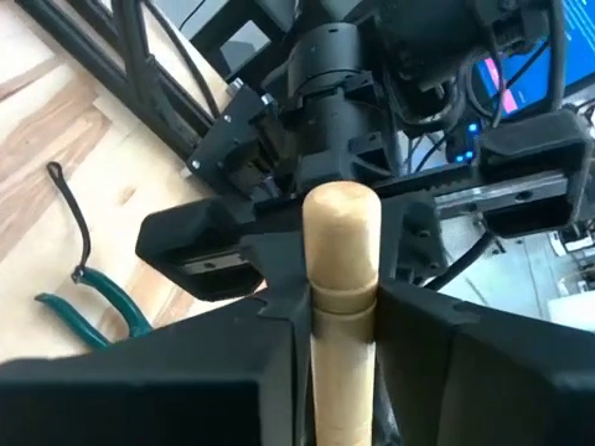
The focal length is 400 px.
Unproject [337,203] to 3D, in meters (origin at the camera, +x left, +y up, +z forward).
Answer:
(-0.009, 0.004, 0.086)

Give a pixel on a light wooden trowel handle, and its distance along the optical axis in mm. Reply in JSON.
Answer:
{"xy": [340, 297], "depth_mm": 95}

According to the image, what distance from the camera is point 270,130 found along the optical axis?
461 millimetres

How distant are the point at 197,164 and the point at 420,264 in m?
0.370

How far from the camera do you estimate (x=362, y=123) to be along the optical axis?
0.176 m

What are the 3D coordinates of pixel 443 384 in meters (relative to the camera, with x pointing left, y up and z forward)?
(-0.025, -0.027, 0.067)

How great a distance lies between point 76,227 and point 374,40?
0.990ft

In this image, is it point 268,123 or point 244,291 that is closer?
point 244,291

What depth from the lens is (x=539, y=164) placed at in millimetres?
139

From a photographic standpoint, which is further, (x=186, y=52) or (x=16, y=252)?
(x=186, y=52)

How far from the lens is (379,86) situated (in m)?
0.193

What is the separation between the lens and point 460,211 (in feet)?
0.515

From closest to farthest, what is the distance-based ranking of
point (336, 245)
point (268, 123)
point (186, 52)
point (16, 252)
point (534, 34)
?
point (336, 245) < point (534, 34) < point (16, 252) < point (268, 123) < point (186, 52)

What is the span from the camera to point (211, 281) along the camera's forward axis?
200mm

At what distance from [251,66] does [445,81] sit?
0.636 meters

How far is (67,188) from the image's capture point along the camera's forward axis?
36.5 cm

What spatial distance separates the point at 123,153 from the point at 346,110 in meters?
0.323

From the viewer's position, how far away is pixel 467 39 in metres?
0.187
